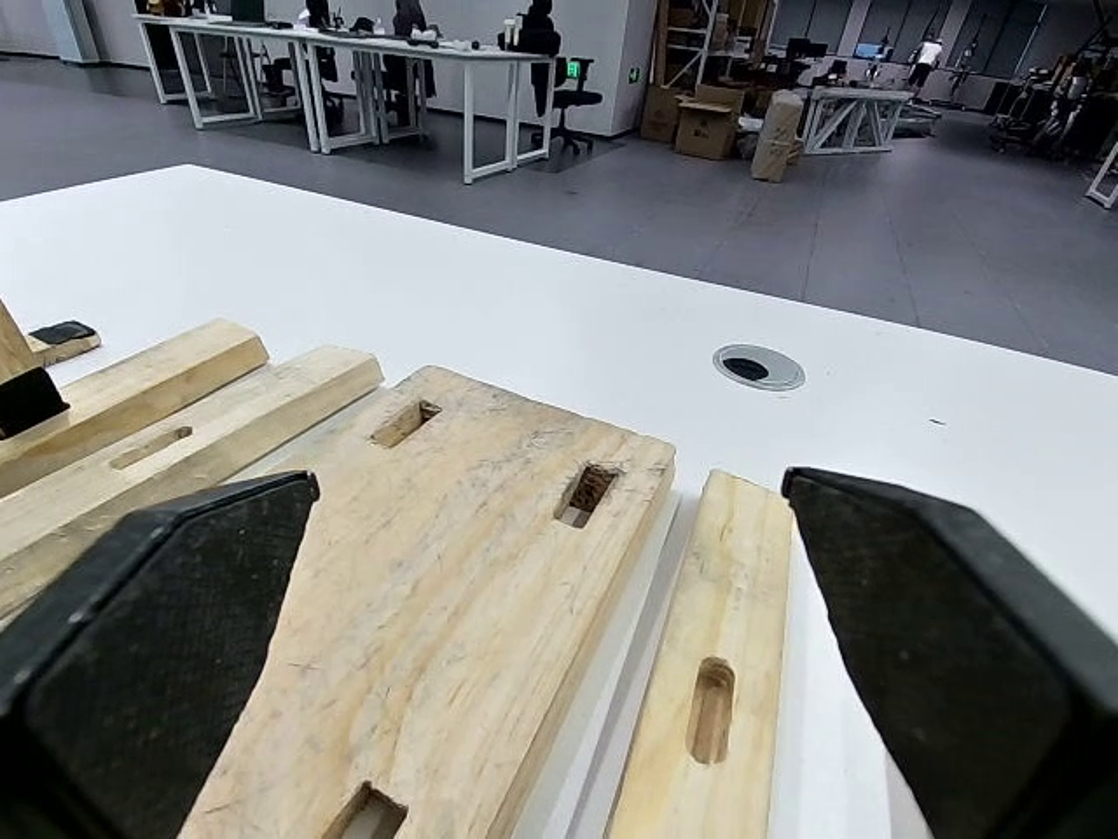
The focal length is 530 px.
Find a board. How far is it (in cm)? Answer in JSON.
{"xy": [696, 778], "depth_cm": 13.7}
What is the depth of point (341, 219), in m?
0.522
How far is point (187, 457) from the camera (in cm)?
21.3
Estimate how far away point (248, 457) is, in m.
0.233
